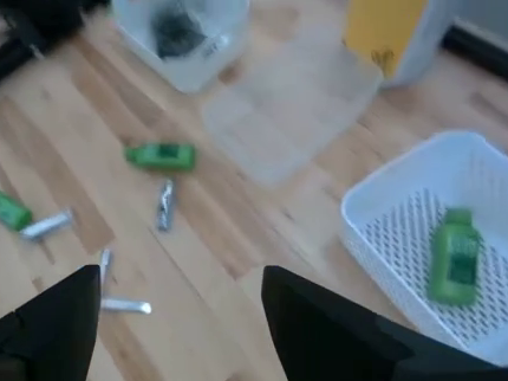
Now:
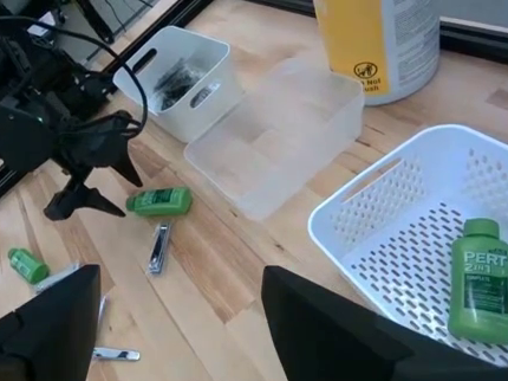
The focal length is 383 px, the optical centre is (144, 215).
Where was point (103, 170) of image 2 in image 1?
[87, 110]
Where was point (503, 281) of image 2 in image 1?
[473, 260]
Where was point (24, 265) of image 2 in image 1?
[6, 211]
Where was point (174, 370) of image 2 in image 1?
[188, 321]
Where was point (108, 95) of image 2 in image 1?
[82, 14]
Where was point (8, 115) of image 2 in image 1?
moved
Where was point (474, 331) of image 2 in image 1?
[451, 298]
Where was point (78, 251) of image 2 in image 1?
[67, 199]
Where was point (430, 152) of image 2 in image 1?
[438, 150]
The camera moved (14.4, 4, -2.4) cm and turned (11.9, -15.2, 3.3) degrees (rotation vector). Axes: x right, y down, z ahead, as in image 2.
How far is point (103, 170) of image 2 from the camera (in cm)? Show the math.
In image 1: (87, 110)
Lens distortion: small
With the camera's turn undone = (87, 110) rotated by (-11.9, 15.2, -3.3) degrees = (186, 193)
Shift in x = 186 - 103 = 83 px
Pixels from centre = 186 - 144 = 42 px
Depth = (focal length * move right - pixels from centre * move ahead) / shift = (383 * 14.4 - 42 * (-2.4)) / 83 = (5515.2 - (-100.8)) / 83 = 5616 / 83 = 67.7 cm
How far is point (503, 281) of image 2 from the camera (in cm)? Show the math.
In image 1: (473, 260)
Lens distortion: small
With the camera's turn undone = (473, 260) rotated by (-11.9, 15.2, -3.3) degrees = (744, 346)
Shift in x = 744 - 503 = 241 px
Pixels from centre = 744 - 144 = 600 px
Depth = (focal length * move right - pixels from centre * move ahead) / shift = (383 * 14.4 - 600 * (-2.4)) / 241 = (5515.2 - (-1440)) / 241 = 6955.2 / 241 = 28.9 cm
